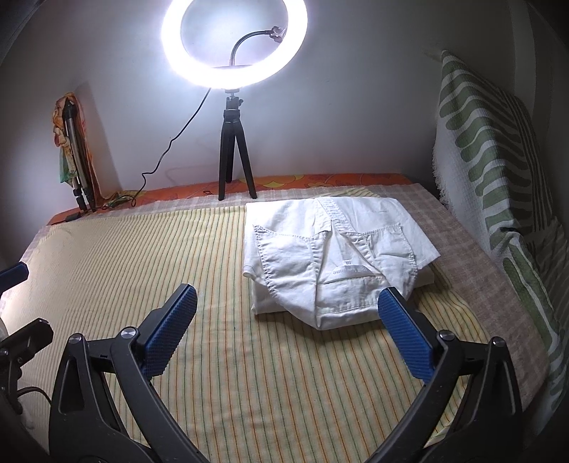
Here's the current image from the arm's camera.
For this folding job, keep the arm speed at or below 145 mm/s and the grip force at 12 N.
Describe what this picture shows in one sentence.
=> A folded white garment lies on a striped yellow cloth in front of a lit ring light on a black tripod, with dark gripper jaws with blue pads in the foreground.
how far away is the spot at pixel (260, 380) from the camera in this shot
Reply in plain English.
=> That's 18.3 cm.
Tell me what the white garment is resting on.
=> On a striped yellow cloth
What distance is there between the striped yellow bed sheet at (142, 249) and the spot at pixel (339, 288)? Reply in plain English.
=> approx 33.3 cm
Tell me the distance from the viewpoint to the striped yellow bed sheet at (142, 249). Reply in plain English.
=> I'd estimate 33.2 cm.
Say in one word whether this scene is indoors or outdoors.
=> Indoors
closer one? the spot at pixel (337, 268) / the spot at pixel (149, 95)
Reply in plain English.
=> The spot at pixel (337, 268) is nearer.
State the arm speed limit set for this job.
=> The arm speed limit is 145 mm/s.
